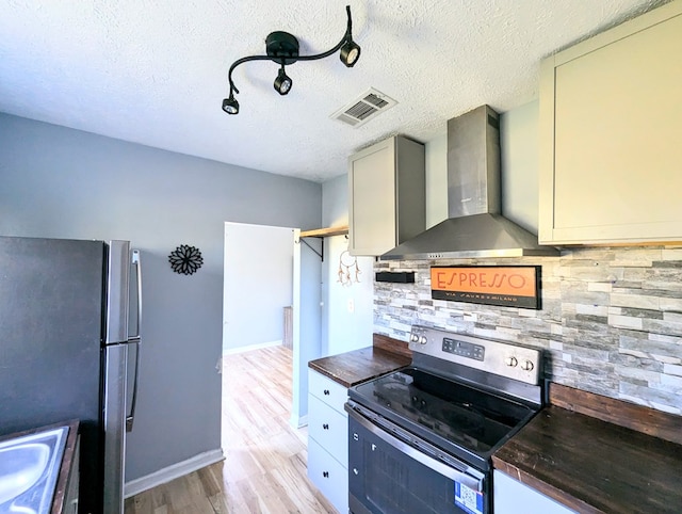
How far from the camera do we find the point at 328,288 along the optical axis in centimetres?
299

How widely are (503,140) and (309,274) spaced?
2041 mm

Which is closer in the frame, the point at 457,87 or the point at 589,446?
the point at 589,446

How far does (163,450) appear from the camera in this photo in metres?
2.19

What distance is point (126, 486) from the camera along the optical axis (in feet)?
6.64

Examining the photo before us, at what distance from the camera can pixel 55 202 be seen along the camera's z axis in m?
1.82

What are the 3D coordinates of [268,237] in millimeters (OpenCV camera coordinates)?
(-1432, -387, 5645)

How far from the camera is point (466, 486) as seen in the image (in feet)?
3.64

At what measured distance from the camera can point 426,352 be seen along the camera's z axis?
192 cm

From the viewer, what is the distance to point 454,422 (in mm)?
1327

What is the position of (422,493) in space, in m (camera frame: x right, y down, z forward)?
(0.36, 1.04, 1.26)

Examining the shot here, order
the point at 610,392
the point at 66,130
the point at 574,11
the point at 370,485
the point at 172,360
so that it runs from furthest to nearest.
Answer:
the point at 172,360 → the point at 66,130 → the point at 370,485 → the point at 610,392 → the point at 574,11

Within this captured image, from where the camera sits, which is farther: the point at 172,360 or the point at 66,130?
the point at 172,360

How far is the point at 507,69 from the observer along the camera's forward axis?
129cm

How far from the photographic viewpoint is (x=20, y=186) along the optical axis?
1.72 metres

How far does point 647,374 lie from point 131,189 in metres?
3.08

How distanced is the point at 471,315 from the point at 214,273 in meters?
1.99

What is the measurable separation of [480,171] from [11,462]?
256cm

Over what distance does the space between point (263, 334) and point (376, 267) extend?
3.89m

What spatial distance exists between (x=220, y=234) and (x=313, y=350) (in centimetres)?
150

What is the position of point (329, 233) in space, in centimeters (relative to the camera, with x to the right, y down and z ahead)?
(-10, -21, 254)

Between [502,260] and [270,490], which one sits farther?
[270,490]

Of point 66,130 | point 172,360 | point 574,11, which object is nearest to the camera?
point 574,11
